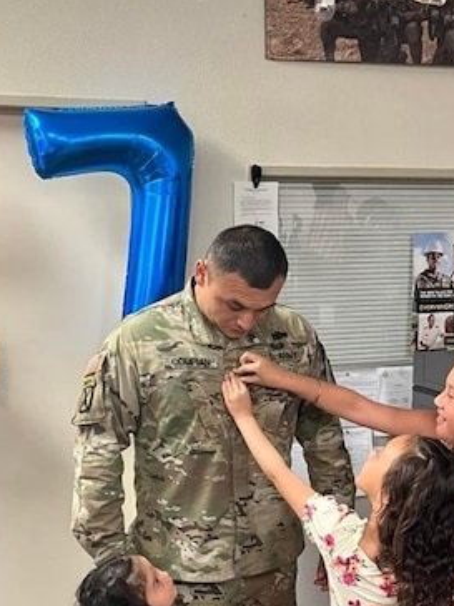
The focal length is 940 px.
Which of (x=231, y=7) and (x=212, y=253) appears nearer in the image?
(x=212, y=253)

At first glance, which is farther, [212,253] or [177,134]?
[177,134]

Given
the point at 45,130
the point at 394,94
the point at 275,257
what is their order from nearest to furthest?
the point at 275,257
the point at 45,130
the point at 394,94

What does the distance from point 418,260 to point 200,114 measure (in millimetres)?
919

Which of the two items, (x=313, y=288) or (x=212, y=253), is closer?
(x=212, y=253)

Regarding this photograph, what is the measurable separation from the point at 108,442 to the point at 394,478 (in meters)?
0.67

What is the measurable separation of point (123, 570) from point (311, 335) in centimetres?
69

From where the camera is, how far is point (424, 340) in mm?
3334

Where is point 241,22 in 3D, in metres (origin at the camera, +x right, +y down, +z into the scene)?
(0.05, -0.86, 3.05)

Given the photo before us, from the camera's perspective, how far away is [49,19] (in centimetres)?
288

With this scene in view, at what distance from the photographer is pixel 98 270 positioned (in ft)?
9.83

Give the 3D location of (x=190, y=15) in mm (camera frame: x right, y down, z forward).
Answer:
(-110, -867, 2996)

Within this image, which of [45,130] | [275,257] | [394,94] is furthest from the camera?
[394,94]

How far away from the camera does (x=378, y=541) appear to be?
1551mm

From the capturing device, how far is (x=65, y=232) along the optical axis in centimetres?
296

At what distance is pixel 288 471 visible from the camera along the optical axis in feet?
5.83

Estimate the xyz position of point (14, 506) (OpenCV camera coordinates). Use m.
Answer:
(-0.68, 0.65, 2.97)

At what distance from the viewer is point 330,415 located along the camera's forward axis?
2126mm

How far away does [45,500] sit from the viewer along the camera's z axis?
3.00 meters

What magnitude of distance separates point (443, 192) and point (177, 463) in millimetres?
1767

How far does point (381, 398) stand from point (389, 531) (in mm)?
1810

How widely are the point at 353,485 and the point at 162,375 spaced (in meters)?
0.55

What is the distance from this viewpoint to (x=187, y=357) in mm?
1971
